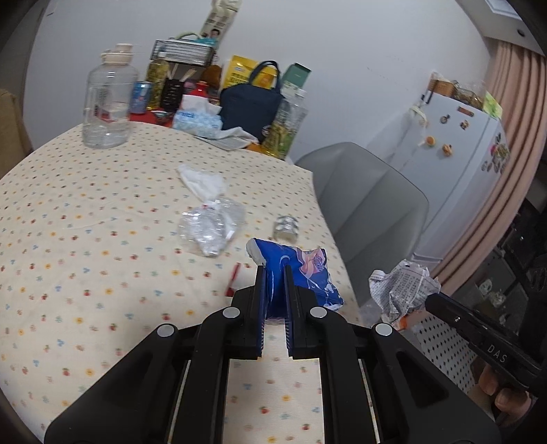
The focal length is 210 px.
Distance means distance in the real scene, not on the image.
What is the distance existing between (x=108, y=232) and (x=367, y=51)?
1255mm

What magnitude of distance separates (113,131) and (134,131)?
0.392 ft

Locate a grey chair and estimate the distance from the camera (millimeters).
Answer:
(369, 211), 613 millimeters

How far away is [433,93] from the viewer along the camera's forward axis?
2.684ft

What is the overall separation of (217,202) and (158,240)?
0.306 ft

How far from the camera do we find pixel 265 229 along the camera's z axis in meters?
0.34

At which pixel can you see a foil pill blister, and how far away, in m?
(287, 227), 0.326 m

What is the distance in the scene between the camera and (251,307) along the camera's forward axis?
81 mm

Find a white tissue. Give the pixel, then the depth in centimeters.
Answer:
(202, 178), 33.3 centimeters

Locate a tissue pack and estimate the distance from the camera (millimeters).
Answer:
(196, 120), 510 millimeters

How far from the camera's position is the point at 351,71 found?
0.83 m

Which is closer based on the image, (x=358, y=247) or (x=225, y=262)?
(x=225, y=262)

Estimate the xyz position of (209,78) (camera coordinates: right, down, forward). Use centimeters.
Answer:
(-27.4, -61.2, 72.9)

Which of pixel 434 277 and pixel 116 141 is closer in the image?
pixel 116 141

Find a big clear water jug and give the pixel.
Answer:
(108, 102)

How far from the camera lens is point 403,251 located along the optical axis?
1.560ft

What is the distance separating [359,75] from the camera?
841 millimetres

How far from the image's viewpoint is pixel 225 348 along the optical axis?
0.06 meters

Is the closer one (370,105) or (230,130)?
(230,130)

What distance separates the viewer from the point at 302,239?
359 mm

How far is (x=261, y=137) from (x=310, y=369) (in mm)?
661

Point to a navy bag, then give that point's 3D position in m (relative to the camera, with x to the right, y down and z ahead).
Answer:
[250, 104], at (-0.073, -0.374, 0.603)

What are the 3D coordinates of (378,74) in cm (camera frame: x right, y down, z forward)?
(56.3, -78.9, 83.3)
